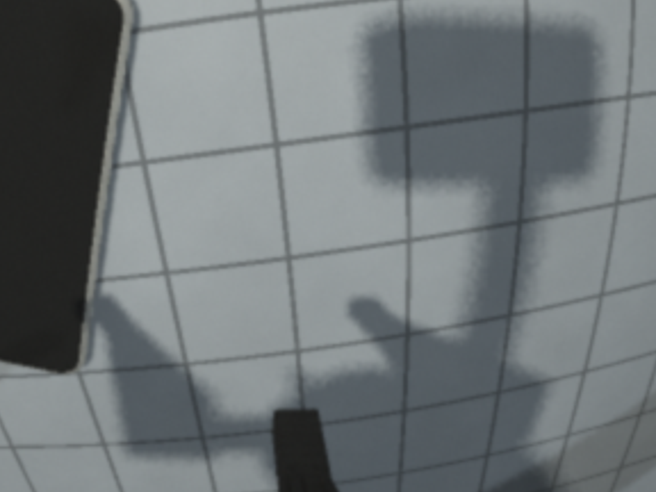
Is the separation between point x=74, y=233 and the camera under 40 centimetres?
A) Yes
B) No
A) Yes
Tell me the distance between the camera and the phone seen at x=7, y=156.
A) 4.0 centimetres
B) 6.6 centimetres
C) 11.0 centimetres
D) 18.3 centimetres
D) 18.3 centimetres
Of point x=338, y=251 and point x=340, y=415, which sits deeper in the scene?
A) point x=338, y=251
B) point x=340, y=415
B) point x=340, y=415
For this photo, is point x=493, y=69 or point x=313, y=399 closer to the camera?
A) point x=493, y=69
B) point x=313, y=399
A) point x=493, y=69
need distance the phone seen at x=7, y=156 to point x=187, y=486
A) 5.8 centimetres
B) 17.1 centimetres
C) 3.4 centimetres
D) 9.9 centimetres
B) 17.1 centimetres
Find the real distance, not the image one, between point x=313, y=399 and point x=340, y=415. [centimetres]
1.6 centimetres
